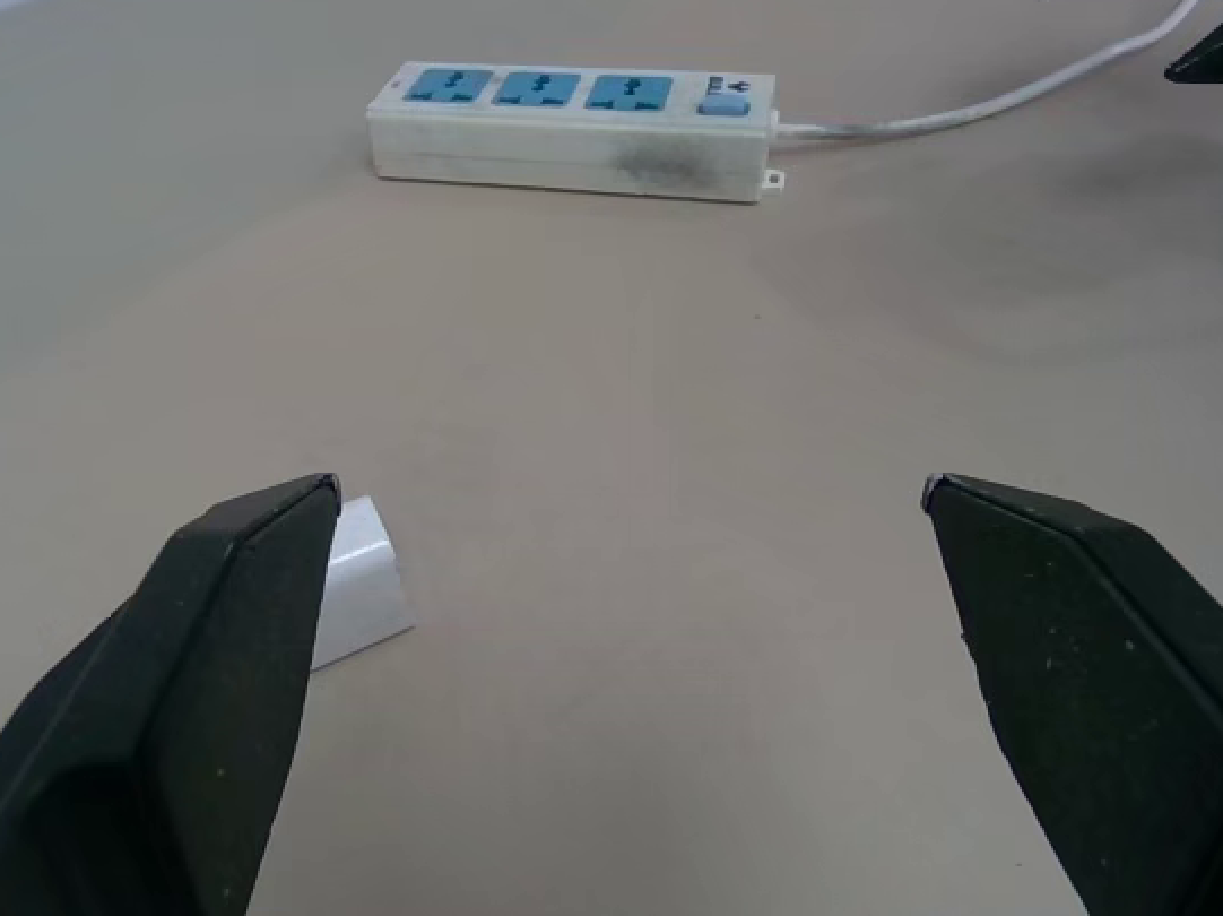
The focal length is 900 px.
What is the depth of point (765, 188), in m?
0.358
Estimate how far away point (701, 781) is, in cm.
19.3
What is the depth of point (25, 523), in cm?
25.8
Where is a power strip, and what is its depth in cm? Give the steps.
Location: (586, 130)
Edge pixels: (369, 122), (768, 139)
Apparent span = √((768 - 369)² + (139 - 122)²) = 399 px
True span ≈ 16.2 cm
Distance from the camera = focal length · true span / apparent span = 900 · 16.2 / 399 = 36.5 cm
